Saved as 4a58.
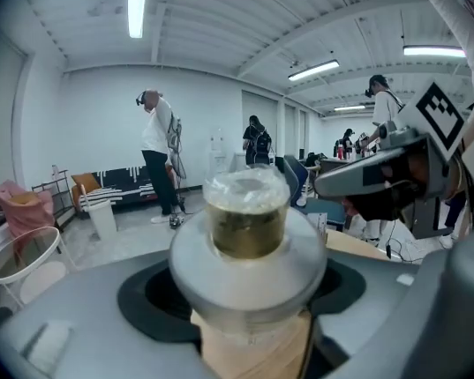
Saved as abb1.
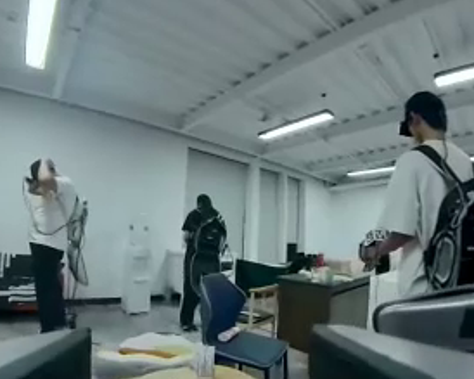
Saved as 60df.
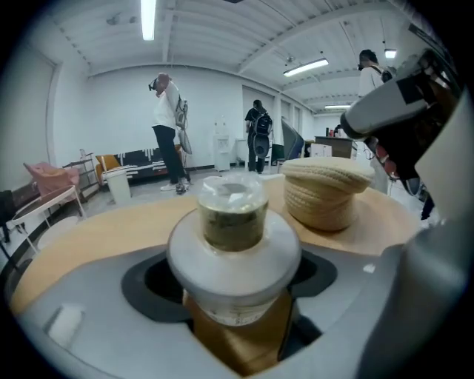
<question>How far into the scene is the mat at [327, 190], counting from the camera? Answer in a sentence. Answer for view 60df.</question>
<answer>That's 0.12 m.</answer>
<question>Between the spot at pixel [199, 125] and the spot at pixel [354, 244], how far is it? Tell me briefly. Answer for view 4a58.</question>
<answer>3.22 m</answer>
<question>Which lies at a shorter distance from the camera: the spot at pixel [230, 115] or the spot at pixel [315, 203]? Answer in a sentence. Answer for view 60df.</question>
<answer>I'd say the spot at pixel [315, 203].</answer>
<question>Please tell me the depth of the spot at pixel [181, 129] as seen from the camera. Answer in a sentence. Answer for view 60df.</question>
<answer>The camera is 1.46 m from the spot at pixel [181, 129].</answer>
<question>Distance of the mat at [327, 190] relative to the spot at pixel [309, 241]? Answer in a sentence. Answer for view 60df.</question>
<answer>That's roughly 0.07 m.</answer>
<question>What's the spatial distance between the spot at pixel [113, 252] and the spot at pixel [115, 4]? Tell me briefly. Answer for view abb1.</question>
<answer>About 3.03 m apart.</answer>
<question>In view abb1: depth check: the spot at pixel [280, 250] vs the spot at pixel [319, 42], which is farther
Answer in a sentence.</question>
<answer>The spot at pixel [280, 250], it's more distant.</answer>
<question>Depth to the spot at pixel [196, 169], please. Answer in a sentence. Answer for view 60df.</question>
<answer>The camera is 2.89 m from the spot at pixel [196, 169].</answer>
